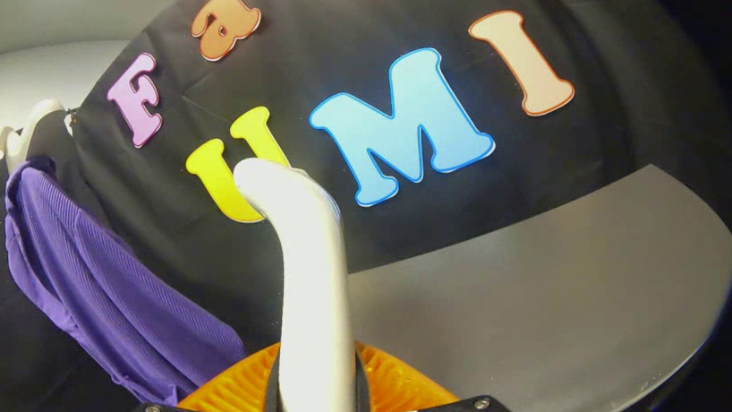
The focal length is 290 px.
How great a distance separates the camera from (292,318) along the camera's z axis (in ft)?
0.364

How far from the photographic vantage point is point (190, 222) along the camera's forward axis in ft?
2.659

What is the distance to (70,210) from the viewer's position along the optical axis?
0.196 meters

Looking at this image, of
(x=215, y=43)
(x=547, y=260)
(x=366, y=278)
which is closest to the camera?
(x=547, y=260)

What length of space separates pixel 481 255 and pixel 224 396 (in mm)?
366

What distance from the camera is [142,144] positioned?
750 mm

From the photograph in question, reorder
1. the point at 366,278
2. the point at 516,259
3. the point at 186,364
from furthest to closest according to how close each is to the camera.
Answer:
the point at 366,278 → the point at 516,259 → the point at 186,364

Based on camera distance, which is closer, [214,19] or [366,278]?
[366,278]

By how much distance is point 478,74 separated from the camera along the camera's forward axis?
22.02 inches

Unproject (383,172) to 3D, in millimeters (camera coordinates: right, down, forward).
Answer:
(42, -90, 682)

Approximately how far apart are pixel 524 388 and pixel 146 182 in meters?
1.110

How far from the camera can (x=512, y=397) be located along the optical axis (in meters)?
0.168

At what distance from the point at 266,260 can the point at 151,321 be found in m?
0.580

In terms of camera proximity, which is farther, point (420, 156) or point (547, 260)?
point (420, 156)

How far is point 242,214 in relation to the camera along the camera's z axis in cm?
77.7

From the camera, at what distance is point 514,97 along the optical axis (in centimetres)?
56.0

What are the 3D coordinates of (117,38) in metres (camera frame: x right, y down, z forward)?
(-2.117, -1.836, 1.486)

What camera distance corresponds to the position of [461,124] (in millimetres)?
609

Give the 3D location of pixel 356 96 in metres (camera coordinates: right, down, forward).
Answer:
(-0.013, -0.287, 0.629)

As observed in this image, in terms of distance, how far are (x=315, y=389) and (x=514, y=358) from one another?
0.214 m

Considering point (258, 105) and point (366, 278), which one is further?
point (258, 105)

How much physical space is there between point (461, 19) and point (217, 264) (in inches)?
41.19

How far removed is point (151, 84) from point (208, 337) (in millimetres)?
898
